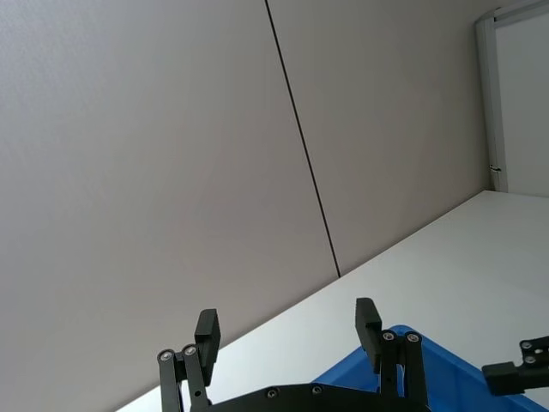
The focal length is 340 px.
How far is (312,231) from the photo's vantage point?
567 millimetres

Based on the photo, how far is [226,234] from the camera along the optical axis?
1.633 feet

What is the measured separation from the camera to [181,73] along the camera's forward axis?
439 millimetres

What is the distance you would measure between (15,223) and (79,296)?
0.11 metres

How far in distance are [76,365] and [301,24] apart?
1.831ft

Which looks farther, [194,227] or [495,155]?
[495,155]

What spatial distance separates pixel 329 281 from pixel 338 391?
1.610 ft

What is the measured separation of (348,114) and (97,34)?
1.237 feet

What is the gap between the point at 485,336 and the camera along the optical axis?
0.40m

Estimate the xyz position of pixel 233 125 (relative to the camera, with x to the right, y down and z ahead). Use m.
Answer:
(-0.060, -0.107, 0.480)

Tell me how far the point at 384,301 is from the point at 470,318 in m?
0.12

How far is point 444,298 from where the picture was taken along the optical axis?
477 mm

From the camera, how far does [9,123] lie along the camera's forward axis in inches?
14.43

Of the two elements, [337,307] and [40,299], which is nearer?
[40,299]

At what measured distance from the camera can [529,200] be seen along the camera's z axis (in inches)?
25.97

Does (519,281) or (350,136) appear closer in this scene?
(519,281)

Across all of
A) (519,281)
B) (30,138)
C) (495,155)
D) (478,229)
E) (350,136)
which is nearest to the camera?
(30,138)

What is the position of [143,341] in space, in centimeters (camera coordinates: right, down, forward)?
(-18.2, 19.3, 46.1)

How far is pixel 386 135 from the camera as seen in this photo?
608 millimetres

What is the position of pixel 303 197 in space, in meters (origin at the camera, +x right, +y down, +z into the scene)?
(0.044, -0.005, 0.550)

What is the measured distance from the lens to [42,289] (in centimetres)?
39.5

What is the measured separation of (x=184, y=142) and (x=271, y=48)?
188mm

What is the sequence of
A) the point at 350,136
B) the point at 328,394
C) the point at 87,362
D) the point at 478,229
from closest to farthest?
the point at 328,394, the point at 87,362, the point at 350,136, the point at 478,229
